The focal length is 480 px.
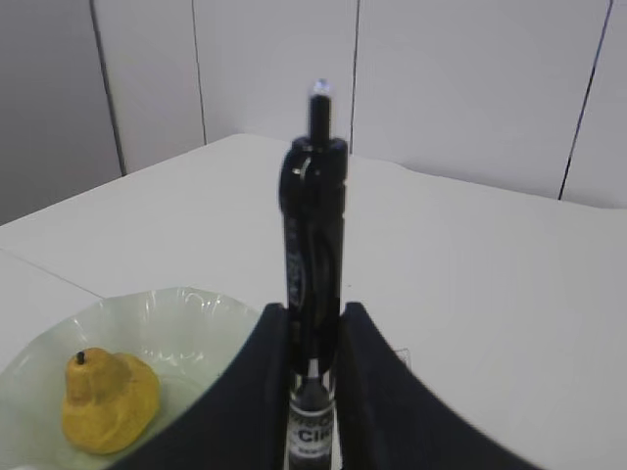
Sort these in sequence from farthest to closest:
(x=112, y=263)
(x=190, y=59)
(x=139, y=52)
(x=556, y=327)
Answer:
(x=139, y=52) → (x=190, y=59) → (x=112, y=263) → (x=556, y=327)

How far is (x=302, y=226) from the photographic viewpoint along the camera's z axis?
0.321ft

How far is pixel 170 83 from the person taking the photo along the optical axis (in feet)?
4.113

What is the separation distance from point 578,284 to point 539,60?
1.221ft

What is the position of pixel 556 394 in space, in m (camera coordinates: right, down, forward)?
(0.214, 0.157, 0.429)

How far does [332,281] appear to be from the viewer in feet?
0.346

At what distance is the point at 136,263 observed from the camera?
2.054 feet

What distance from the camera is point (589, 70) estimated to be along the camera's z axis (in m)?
0.725

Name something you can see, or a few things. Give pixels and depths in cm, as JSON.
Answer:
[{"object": "black pen", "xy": [313, 245], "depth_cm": 10.0}]

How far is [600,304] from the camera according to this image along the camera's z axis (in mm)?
545

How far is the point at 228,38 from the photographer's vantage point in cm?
108.6

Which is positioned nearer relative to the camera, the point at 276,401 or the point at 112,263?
the point at 276,401

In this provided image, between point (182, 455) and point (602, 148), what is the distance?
0.849 m

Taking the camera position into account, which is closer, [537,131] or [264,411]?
[264,411]

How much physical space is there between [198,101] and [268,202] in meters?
0.545

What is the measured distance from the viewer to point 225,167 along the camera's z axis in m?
0.940

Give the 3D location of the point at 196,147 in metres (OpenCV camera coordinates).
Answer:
(-0.319, -0.186, 1.292)

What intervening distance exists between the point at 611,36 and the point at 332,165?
2.535 ft
